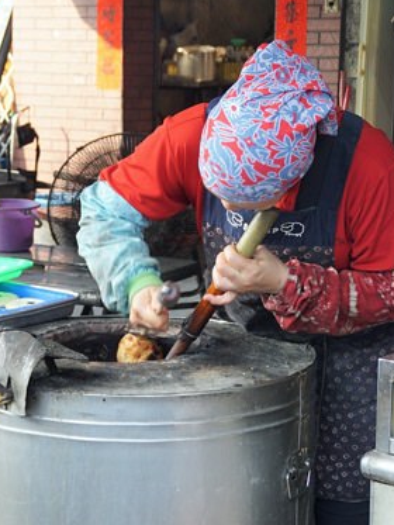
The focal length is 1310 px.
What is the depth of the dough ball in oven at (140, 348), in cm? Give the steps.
Endpoints: (116, 349), (159, 349)
True size: about 10.3 cm
Size in the image = 159 - 116 = 43 px
Depth = focal length * true size / size in the image = 1310 * 10.3 / 43 = 313.8 cm
